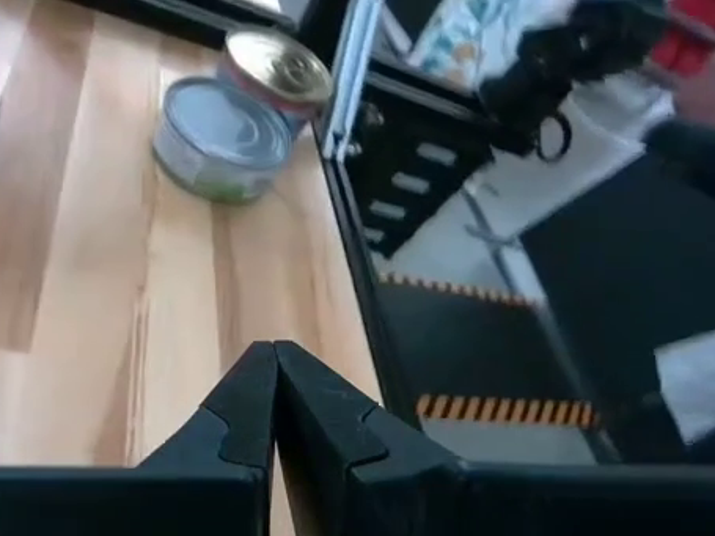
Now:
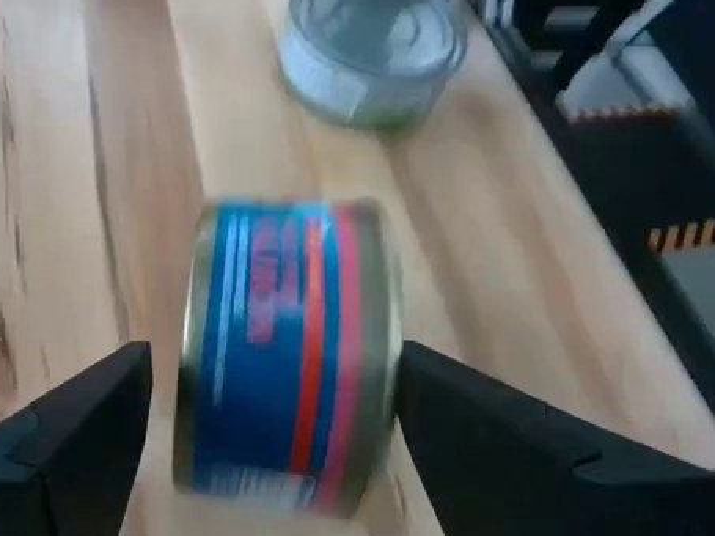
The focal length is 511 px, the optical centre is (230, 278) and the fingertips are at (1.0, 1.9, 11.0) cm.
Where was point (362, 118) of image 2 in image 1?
[200, 185]
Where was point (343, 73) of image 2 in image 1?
[189, 147]
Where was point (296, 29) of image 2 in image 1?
[164, 113]
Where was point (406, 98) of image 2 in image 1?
[234, 179]
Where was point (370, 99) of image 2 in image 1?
[206, 173]
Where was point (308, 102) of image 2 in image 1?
[163, 164]
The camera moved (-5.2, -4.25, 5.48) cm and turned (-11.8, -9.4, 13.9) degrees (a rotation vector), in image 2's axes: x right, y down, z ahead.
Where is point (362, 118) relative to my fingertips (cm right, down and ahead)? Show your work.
Same point in image 1: (200, 185)
Lens distortion: small
Without the rotation = (200, 185) rotated by (11.8, 9.4, -13.9) degrees = (248, 72)
Shift in x = 248 - 362 = -114 px
Pixels from centre = 248 - 230 = 18 px
Depth = (focal length * move right - pixels from centre * move ahead) / shift = (511 * (-5.2) - 18 * 5.48) / (-114) = (-2657.2 - 98.64) / (-114) = -2755.84 / (-114) = 24.2 cm
Right of the camera = (x - centre x) * depth / focal length = (362 - 230) * 24.2 / 511 = 6.3 cm
Down from the camera = (y - centre y) * depth / focal length = (118 - 278) * 24.2 / 511 = -7.6 cm
Offset = (right, down, depth) - fingertips = (6.3, -7.6, 24.2) - (1.0, 1.9, 11.0) = (5.3, -9.5, 13.2) cm
Between the fingers? no
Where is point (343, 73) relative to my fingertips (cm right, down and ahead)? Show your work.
Same point in image 1: (189, 147)
Lens distortion: small
Without the rotation = (189, 147) rotated by (11.8, 9.4, -13.9) degrees = (227, 33)
Shift in x = 227 - 343 = -116 px
Pixels from centre = 227 - 230 = -3 px
Depth = (focal length * move right - pixels from centre * move ahead) / shift = (511 * (-5.2) - (-3) * 5.48) / (-116) = (-2657.2 - (-16.44)) / (-116) = -2640.76 / (-116) = 22.8 cm
Right of the camera = (x - centre x) * depth / focal length = (343 - 230) * 22.8 / 511 = 5.0 cm
Down from the camera = (y - centre y) * depth / focal length = (73 - 278) * 22.8 / 511 = -9.1 cm
Offset = (right, down, depth) - fingertips = (5.0, -9.1, 22.8) - (1.0, 1.9, 11.0) = (4.0, -11.0, 11.8) cm
Between the fingers? no
